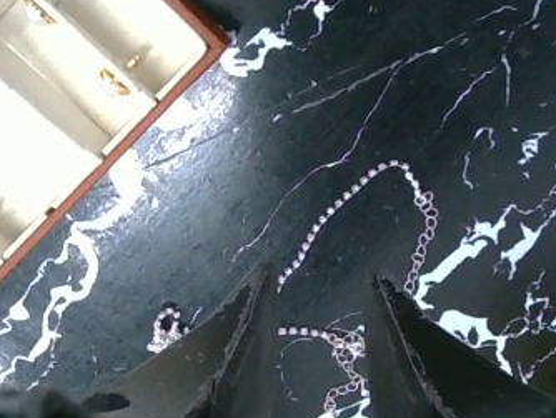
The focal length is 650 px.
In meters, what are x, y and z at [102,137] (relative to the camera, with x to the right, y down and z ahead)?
(-0.058, -0.024, 0.220)

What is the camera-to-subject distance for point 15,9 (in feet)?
0.663

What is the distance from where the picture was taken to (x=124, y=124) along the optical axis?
0.222 metres

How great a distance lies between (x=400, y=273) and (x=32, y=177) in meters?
0.136

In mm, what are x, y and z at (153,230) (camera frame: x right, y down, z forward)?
(-44, 8, 239)

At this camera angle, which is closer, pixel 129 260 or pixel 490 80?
pixel 490 80

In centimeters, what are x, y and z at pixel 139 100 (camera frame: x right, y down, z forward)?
(-4.6, -3.6, 21.8)

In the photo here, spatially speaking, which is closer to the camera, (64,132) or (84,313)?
(64,132)

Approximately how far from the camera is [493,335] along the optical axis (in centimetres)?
25.2

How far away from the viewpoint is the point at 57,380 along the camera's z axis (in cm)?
26.2

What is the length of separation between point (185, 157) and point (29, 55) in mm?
59

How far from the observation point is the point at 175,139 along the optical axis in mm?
227

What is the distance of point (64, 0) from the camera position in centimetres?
20.4

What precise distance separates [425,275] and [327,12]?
10.3cm

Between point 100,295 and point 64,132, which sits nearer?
point 64,132

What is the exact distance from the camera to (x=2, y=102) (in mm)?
219

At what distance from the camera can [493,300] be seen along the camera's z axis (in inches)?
9.73

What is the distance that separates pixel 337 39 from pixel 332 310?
0.101 meters

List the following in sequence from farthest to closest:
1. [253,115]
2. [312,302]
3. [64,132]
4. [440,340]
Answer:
1. [312,302]
2. [253,115]
3. [64,132]
4. [440,340]

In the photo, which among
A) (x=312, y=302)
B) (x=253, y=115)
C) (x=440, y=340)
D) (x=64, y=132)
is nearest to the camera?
(x=440, y=340)

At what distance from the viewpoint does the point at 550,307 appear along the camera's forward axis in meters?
0.248

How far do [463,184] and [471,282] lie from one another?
40mm

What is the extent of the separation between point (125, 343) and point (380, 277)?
101mm
